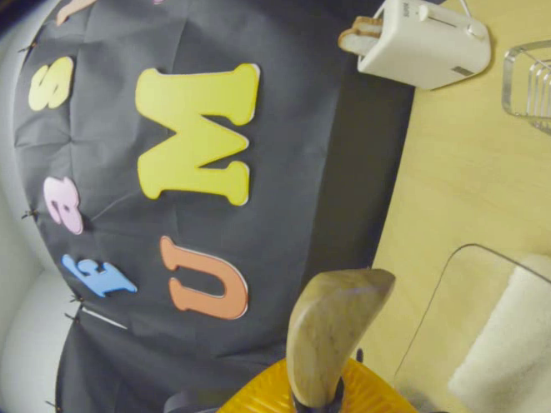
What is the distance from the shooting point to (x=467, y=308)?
297 millimetres

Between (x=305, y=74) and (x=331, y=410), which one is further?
(x=305, y=74)

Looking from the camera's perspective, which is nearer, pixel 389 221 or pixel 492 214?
pixel 492 214

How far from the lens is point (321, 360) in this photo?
3.22 inches

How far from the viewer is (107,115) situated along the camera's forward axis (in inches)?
23.23

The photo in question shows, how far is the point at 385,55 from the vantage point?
34.3 cm

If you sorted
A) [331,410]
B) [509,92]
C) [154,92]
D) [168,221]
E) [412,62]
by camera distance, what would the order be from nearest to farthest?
[331,410]
[509,92]
[412,62]
[154,92]
[168,221]

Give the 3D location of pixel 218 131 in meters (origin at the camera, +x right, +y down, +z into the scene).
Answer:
(-0.129, -0.195, 0.596)

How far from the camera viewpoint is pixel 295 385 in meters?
0.081

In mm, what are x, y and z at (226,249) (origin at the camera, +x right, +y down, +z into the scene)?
(-137, 130, 747)

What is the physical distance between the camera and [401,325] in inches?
18.48

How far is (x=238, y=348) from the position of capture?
920mm

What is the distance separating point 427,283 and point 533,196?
0.272 meters

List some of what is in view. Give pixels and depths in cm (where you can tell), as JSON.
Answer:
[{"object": "table", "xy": [489, 195], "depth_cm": 30.0}, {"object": "rice tray", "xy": [514, 345]}, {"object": "toaster", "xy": [423, 41]}]

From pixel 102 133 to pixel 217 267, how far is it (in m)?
0.561

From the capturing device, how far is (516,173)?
9.84 inches

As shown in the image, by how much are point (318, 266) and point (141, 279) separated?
0.616m

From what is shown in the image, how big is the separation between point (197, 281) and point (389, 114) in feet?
2.482
